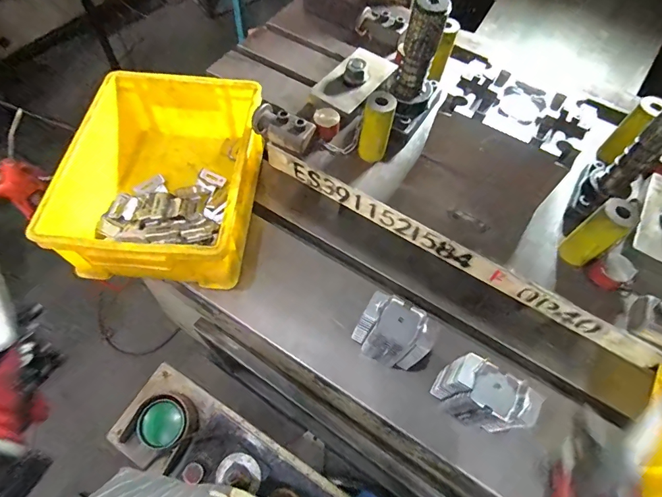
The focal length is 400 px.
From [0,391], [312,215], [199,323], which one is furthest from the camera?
[199,323]

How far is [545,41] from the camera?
44.10 inches

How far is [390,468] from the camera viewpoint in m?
0.776

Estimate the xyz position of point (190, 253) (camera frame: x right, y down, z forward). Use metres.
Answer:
(-0.182, 0.006, 0.507)

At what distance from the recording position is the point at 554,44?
1115 mm

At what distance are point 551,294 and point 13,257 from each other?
111.5cm

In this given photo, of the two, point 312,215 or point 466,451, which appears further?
point 312,215

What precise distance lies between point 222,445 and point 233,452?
2.2 centimetres

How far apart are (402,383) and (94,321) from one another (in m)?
1.336

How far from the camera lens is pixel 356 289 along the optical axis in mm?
633

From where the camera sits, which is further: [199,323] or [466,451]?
[199,323]

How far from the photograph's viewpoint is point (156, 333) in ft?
5.144

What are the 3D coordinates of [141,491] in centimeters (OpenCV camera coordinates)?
(-14.5, 18.6, 29.9)

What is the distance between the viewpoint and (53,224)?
1.791ft

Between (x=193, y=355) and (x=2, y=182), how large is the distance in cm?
111.8

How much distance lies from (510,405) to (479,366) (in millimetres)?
51

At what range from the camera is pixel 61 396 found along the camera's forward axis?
4.727 ft

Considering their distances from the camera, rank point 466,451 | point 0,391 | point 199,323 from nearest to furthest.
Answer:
point 0,391 → point 466,451 → point 199,323

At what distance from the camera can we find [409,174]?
0.581m

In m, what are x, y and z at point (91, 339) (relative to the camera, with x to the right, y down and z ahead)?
(-0.903, 0.341, 1.470)

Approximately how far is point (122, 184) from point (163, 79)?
20.0 cm

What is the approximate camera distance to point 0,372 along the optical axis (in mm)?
412

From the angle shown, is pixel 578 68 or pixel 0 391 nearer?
pixel 0 391
